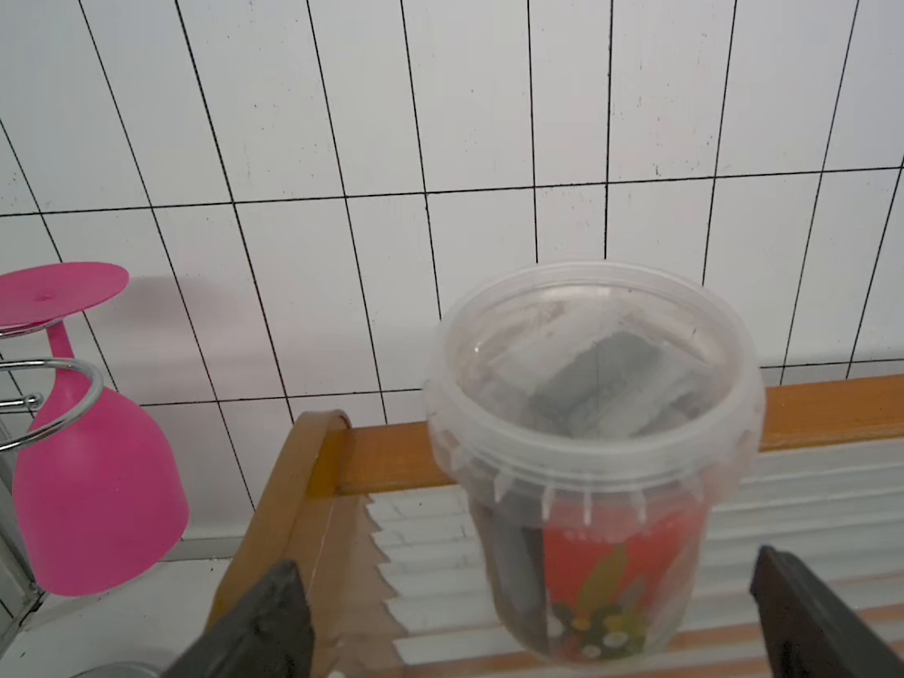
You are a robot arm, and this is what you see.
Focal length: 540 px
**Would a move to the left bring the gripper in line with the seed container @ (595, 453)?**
no

